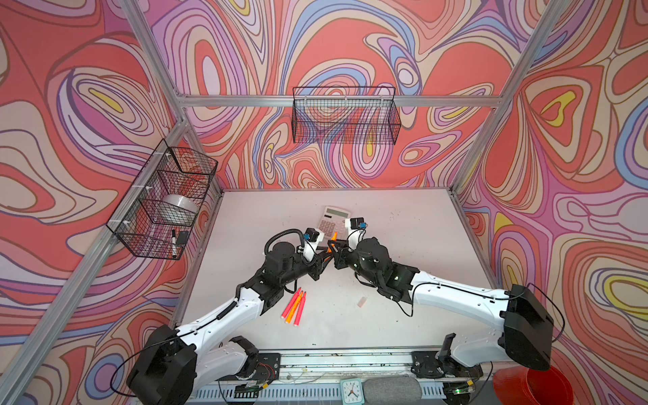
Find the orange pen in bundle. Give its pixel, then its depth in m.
(297, 299), 0.869 m
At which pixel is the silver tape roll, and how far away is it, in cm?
(175, 209), 71.0 cm
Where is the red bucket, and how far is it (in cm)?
(552, 382), 62.2 cm
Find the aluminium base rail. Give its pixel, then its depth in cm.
(316, 376), 73.5 cm
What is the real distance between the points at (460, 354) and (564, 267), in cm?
40.4
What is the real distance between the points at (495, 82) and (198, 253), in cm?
133.7
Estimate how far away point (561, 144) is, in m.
0.709
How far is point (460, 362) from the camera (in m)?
0.620
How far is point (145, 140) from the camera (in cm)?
78.3
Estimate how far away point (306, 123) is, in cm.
102.0
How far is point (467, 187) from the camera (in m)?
1.190
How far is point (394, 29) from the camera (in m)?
0.795
